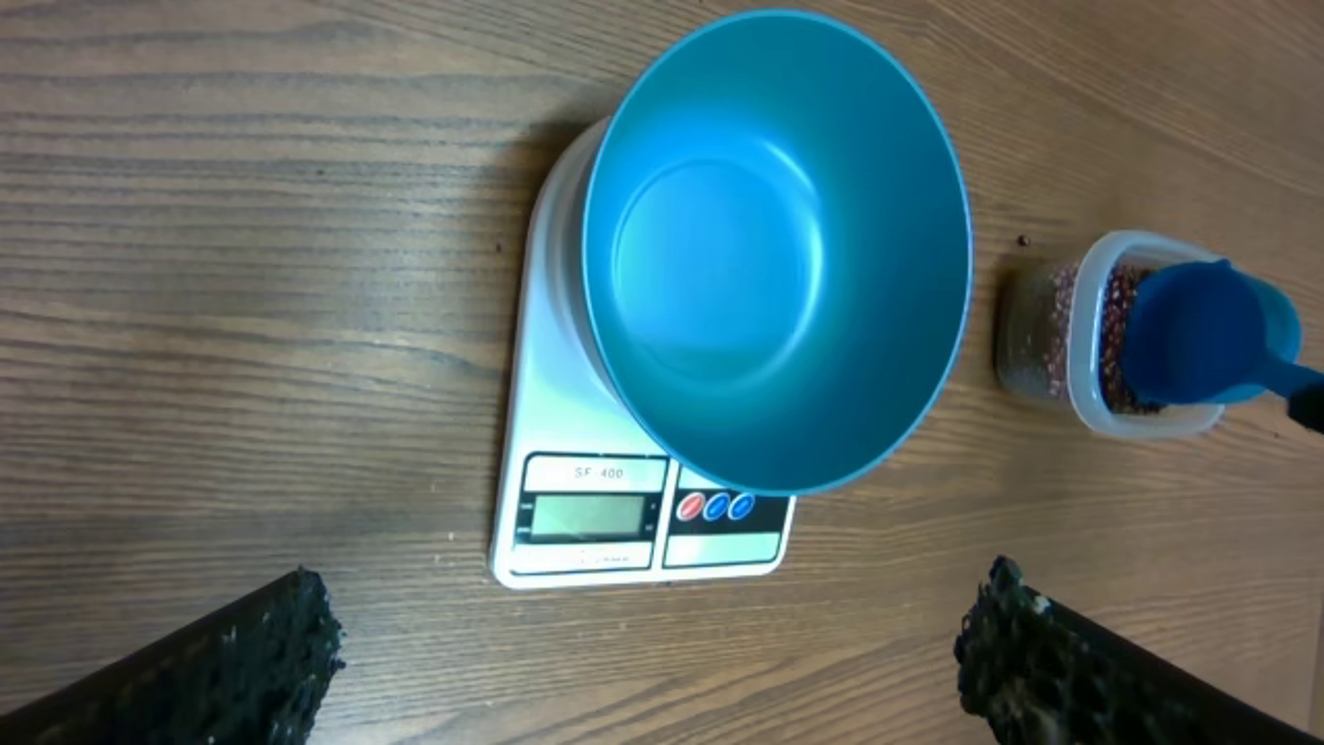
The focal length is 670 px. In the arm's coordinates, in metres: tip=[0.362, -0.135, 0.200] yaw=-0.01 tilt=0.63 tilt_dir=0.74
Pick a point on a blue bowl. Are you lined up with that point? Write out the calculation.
Blue bowl: pixel (776, 247)
Where the gripper would land if it went straight down: (426, 432)
Gap right in the picture ≈ 0.144 m
Gap up in the picture ≈ 0.082 m
Picture right, in the arm's axes = (cos(yaw), sin(yaw)) = (cos(-0.01), sin(-0.01)) = (1.000, -0.010)
Picture up, in the arm's axes = (-sin(yaw), cos(yaw)) = (0.010, 1.000)
Move = gap right × picture right + gap up × picture up = 0.144 × (1.000, -0.010) + 0.082 × (0.010, 1.000) = (0.145, 0.081) m
New position = tip + move = (0.362, -0.135) + (0.145, 0.081) = (0.507, -0.054) m
Distance to move = √(0.145² + 0.081²) = 0.166 m
Lined up (within 0.02 m)? 0.166 ≥ 0.02, so no
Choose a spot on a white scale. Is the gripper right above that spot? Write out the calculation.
White scale: pixel (619, 508)
Where the gripper would land if it went straight down: (426, 432)
Gap right in the picture ≈ 0.080 m
Gap up in the picture ≈ -0.036 m
Picture right, in the arm's axes = (cos(yaw), sin(yaw)) = (cos(-0.01), sin(-0.01)) = (1.000, -0.010)
Picture up, in the arm's axes = (-sin(yaw), cos(yaw)) = (0.010, 1.000)
Move = gap right × picture right + gap up × picture up = 0.080 × (1.000, -0.010) + (-0.036) × (0.010, 1.000) = (0.080, -0.037) m
New position = tip + move = (0.362, -0.135) + (0.080, -0.037) = (0.442, -0.172) m
Distance to move = √(0.080² + (-0.037)²) = 0.088 m
Lined up (within 0.02 m)? 0.088 ≥ 0.02, so no
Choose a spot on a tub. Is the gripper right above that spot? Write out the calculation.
Tub: pixel (1045, 340)
Where the gripper would land if it went straight down: (426, 432)
Gap right in the picture ≈ 0.340 m
Gap up in the picture ≈ 0.043 m
Picture right, in the arm's axes = (cos(yaw), sin(yaw)) = (cos(-0.01), sin(-0.01)) = (1.000, -0.010)
Picture up, in the arm's axes = (-sin(yaw), cos(yaw)) = (0.010, 1.000)
Move = gap right × picture right + gap up × picture up = 0.340 × (1.000, -0.010) + 0.043 × (0.010, 1.000) = (0.340, 0.040) m
New position = tip + move = (0.362, -0.135) + (0.340, 0.040) = (0.702, -0.095) m
Distance to move = √(0.340² + 0.040²) = 0.342 m
Lined up (within 0.02 m)? 0.342 ≥ 0.02, so no
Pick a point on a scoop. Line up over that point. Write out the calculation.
Scoop: pixel (1213, 330)
Where the gripper would land if it went straight down: (426, 432)
Gap right in the picture ≈ 0.418 m
Gap up in the picture ≈ 0.050 m
Picture right, in the arm's axes = (cos(yaw), sin(yaw)) = (cos(-0.01), sin(-0.01)) = (1.000, -0.010)
Picture up, in the arm's axes = (-sin(yaw), cos(yaw)) = (0.010, 1.000)
Move = gap right × picture right + gap up × picture up = 0.418 × (1.000, -0.010) + 0.050 × (0.010, 1.000) = (0.418, 0.046) m
New position = tip + move = (0.362, -0.135) + (0.418, 0.046) = (0.780, -0.089) m
Distance to move = √(0.418² + 0.046²) = 0.421 m
Lined up before moving (within 0.02 m)? 0.421 ≥ 0.02, so no
